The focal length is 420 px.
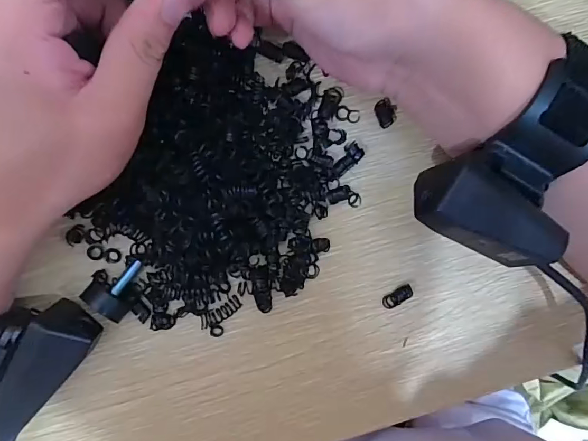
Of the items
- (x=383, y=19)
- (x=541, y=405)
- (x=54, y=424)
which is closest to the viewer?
(x=383, y=19)

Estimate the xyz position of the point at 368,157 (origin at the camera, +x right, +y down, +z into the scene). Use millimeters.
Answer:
(43, -37, 244)

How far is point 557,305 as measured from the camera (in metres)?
0.261

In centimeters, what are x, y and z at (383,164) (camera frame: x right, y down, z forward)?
(5.2, -3.2, 24.4)

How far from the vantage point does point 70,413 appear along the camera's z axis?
0.785ft

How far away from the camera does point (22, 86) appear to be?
14.4 cm

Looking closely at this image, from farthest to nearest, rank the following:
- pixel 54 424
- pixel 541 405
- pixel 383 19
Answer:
pixel 541 405 > pixel 54 424 > pixel 383 19

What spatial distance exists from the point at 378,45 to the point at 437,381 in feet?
0.653

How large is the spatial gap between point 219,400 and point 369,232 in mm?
132

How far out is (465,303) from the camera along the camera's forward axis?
256mm

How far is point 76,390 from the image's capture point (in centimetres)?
23.7

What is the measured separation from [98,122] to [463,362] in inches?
9.44

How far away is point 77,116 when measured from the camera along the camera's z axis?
0.513ft

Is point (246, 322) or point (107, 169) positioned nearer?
point (107, 169)

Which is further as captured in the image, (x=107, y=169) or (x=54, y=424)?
(x=54, y=424)

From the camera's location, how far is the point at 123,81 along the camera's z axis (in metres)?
0.163

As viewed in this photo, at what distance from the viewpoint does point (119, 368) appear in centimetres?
24.0

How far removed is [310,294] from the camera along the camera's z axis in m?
0.247

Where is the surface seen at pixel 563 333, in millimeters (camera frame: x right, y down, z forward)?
(169, 71, 264)

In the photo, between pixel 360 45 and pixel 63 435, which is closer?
pixel 360 45

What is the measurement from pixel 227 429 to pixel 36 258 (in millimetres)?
145

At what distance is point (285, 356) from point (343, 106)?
14.9 centimetres

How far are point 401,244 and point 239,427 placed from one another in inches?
5.68
